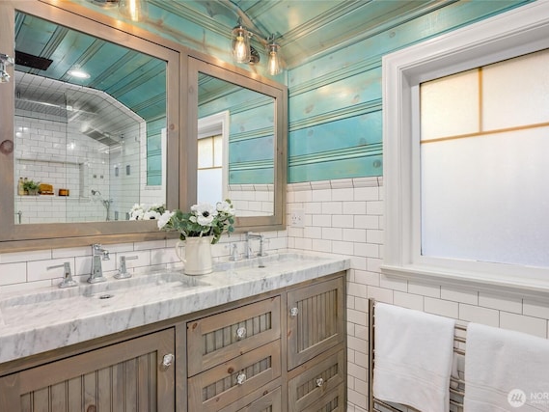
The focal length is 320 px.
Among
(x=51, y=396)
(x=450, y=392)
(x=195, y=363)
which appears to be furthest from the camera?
(x=450, y=392)

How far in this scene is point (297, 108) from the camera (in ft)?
7.36

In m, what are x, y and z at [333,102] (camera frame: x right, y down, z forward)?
(0.37, -0.65, 2.01)

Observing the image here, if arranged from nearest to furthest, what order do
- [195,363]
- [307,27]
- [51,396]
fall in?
[51,396]
[195,363]
[307,27]

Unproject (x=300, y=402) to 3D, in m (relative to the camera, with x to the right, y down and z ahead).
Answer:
(0.14, 1.02, 1.66)

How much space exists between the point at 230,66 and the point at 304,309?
1.48 m

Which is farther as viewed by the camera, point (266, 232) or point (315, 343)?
point (266, 232)

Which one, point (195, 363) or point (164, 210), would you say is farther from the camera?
point (164, 210)

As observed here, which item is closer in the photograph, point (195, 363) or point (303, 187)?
point (195, 363)

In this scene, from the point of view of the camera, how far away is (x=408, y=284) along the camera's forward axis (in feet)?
5.58

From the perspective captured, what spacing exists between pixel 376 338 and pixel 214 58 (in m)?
1.82

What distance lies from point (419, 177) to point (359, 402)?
4.52 feet

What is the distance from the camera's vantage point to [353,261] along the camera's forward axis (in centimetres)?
194

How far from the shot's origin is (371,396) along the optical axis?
1.76 metres

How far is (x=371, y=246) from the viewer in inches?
72.6

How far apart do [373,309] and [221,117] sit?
142cm

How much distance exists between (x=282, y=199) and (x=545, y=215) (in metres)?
1.46

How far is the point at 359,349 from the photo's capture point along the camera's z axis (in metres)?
1.90

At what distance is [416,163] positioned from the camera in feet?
5.76

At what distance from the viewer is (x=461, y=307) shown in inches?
59.8

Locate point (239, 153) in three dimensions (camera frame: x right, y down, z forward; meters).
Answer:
(-0.22, -0.34, 2.11)

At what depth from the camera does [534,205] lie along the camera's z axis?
54.8 inches

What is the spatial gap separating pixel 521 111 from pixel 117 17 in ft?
6.26
